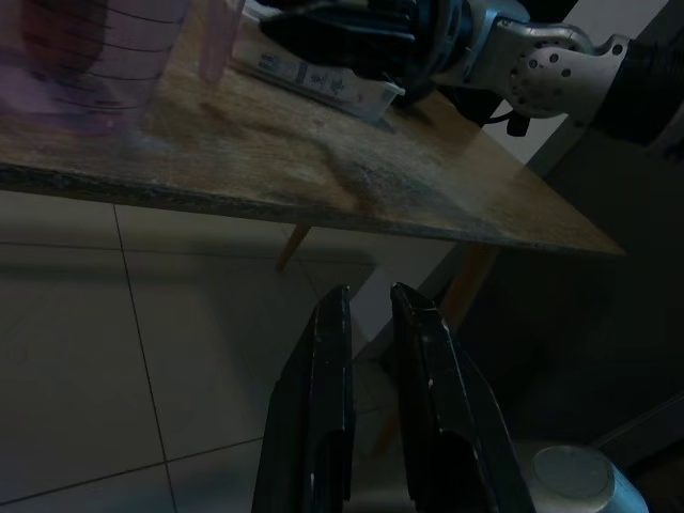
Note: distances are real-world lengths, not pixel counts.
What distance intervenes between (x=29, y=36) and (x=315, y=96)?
1.015 ft

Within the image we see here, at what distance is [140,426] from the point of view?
35.36 inches

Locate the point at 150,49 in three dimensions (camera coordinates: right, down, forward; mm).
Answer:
(-95, -103, 210)

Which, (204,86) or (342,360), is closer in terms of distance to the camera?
(342,360)

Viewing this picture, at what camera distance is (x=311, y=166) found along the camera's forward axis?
35.0cm

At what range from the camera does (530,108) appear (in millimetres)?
308

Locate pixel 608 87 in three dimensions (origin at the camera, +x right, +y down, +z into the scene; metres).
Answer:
(0.178, -0.114, 0.282)

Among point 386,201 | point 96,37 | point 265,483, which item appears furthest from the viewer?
point 386,201

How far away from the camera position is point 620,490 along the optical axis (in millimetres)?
388

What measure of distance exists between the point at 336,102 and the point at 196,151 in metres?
0.251

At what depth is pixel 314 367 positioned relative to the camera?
3.00 inches

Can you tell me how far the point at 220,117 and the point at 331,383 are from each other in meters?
0.297

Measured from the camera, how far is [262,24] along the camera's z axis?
23.0 cm

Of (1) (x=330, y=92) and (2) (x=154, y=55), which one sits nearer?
(2) (x=154, y=55)

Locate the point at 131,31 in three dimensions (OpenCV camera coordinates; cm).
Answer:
(-9.7, -10.4, 19.4)

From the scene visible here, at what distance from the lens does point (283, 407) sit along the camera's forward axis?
7.1 cm

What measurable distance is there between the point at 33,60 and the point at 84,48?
0.025 meters

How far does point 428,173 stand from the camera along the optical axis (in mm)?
493

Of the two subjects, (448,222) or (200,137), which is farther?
(448,222)

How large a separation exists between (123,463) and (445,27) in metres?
0.947

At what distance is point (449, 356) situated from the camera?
0.254 ft

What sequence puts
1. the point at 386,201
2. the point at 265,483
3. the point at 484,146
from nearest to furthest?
1. the point at 265,483
2. the point at 386,201
3. the point at 484,146

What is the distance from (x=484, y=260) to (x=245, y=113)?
53.7 cm
